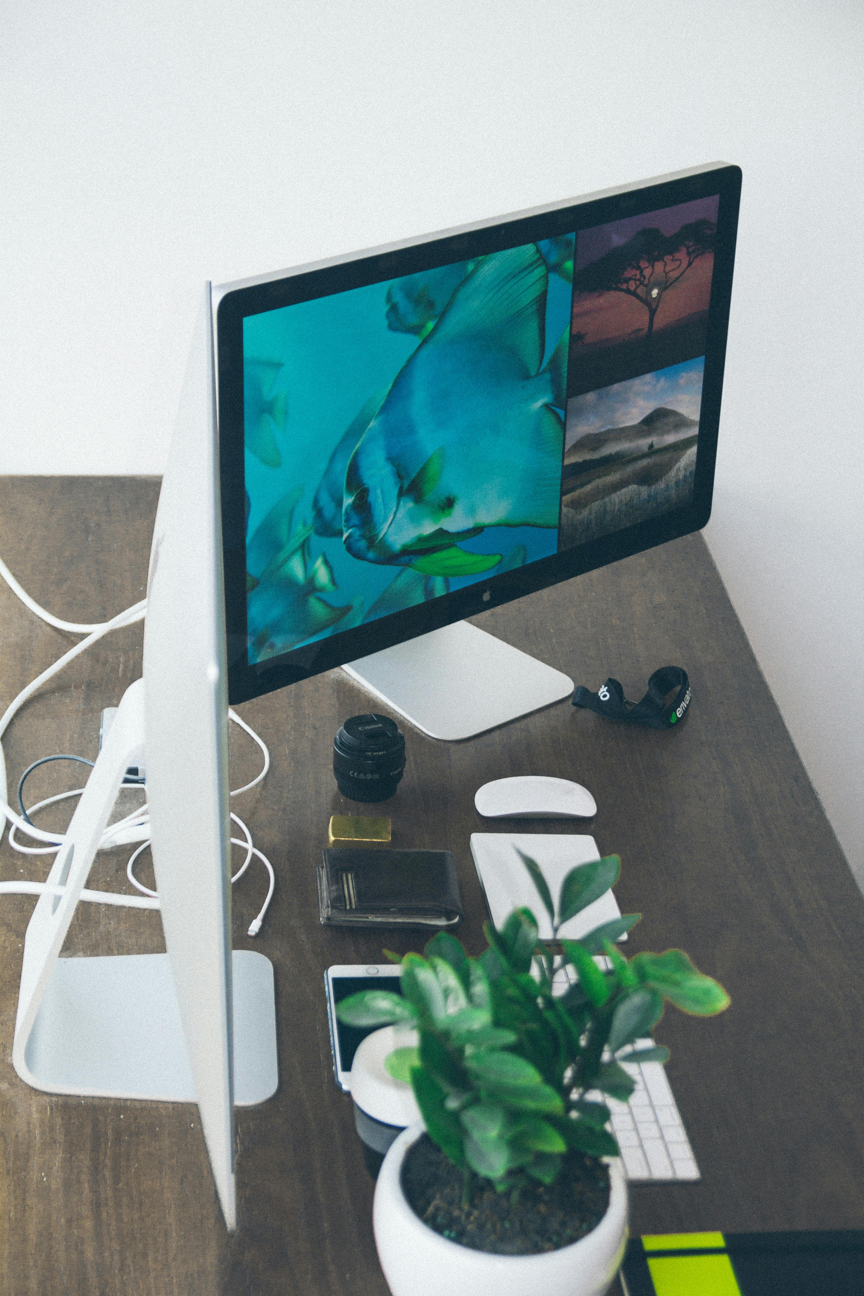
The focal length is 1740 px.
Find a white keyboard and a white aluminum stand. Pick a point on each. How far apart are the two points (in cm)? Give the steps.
White keyboard: at (647, 1119), depth: about 127.7 cm
White aluminum stand: at (121, 992), depth: about 134.1 cm
Offset in the image plane: about 40.6 cm
Depth offset = 134.1 - 127.7 = 6.4 cm
Straight-line distance = sqrt(offset in the image plane^2 + depth offset^2) = sqrt(40.6^2 + 6.4^2) = 41.1 cm
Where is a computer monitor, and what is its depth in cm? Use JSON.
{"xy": [466, 436], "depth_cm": 146.3}
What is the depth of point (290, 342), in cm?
133.8
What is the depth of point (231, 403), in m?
1.323
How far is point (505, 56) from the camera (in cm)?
188.1
